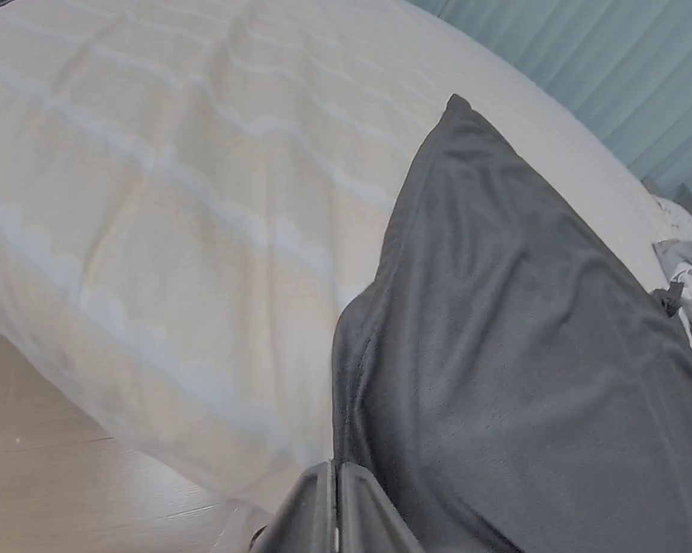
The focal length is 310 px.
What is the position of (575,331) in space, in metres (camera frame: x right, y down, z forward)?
(0.176, 0.038, 0.202)

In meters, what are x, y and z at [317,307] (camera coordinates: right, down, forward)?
(-0.013, 0.014, 0.138)

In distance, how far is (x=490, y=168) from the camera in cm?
28.2

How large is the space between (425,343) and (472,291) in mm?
52

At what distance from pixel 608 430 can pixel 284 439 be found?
227 mm

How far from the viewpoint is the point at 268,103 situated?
213mm

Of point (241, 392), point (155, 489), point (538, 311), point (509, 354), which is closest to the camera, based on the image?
point (241, 392)

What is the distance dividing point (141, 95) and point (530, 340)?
30.3cm

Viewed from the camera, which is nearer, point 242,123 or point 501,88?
point 242,123

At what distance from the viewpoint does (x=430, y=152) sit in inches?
10.18

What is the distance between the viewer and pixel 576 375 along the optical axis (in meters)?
0.181

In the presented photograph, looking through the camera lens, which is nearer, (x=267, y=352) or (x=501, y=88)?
(x=267, y=352)

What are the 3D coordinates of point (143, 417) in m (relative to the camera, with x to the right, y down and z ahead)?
(-0.088, 0.059, 0.109)

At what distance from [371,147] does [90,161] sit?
7.39 inches

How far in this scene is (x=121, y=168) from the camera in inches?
5.36

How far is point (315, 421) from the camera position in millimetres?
116

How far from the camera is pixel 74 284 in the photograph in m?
0.106

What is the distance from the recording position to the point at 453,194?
22.8 centimetres

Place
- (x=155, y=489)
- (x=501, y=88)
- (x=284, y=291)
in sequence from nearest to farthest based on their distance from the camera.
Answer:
(x=284, y=291), (x=155, y=489), (x=501, y=88)

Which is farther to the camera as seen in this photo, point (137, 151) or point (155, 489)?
point (155, 489)

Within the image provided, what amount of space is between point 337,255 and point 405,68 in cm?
37.2

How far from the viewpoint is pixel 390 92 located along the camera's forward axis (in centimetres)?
31.2

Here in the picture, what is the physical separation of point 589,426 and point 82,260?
307 mm
